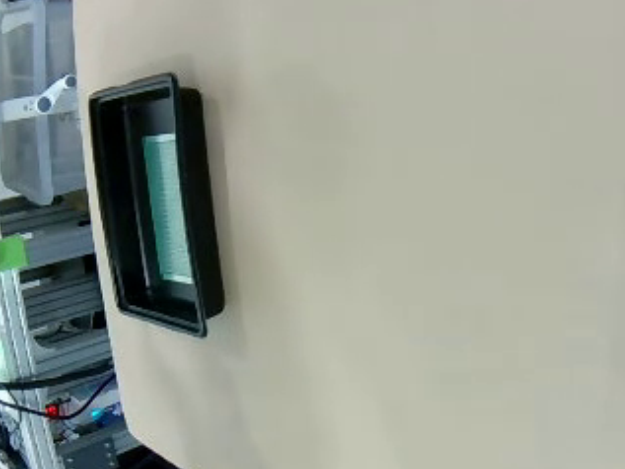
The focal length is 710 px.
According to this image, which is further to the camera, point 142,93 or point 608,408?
point 142,93

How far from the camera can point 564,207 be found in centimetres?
30.6

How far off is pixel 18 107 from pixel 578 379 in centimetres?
143.7

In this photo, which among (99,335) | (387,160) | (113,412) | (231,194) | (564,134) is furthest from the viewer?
(113,412)

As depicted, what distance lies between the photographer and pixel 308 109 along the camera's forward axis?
1.376 ft

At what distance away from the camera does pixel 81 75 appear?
64.1cm

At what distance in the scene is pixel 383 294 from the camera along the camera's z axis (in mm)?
402

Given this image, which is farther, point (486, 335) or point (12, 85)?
point (12, 85)

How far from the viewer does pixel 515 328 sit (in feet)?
1.106

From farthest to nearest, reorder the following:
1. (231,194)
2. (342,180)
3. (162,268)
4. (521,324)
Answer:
1. (162,268)
2. (231,194)
3. (342,180)
4. (521,324)

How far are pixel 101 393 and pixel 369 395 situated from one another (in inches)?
67.86

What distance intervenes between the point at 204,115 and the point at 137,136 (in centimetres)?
10.1

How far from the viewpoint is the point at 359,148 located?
39.5 centimetres

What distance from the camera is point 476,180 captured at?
1.115ft

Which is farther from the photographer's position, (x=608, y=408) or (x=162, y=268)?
(x=162, y=268)

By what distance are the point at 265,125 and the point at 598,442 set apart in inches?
10.94

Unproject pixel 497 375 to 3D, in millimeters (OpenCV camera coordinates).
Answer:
(95, 72, 350)

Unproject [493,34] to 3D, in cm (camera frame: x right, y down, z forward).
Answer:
(8.3, -9.6, 31.7)

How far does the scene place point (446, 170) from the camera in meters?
0.352

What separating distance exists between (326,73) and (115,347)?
0.415 metres

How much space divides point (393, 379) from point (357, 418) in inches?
1.92

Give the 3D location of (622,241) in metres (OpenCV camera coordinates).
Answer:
(0.134, 0.001, 0.286)

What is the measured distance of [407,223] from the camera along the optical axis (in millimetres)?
379
